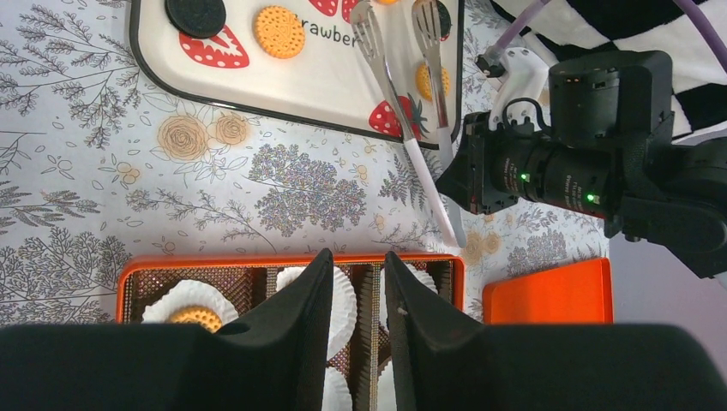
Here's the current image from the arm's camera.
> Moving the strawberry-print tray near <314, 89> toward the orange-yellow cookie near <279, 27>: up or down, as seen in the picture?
up
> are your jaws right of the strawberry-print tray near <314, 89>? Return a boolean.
true
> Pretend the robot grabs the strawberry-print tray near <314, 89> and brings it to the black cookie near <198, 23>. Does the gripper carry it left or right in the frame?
left
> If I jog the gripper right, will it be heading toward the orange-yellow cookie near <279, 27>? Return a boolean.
false
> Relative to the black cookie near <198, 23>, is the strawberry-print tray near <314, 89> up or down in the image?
down
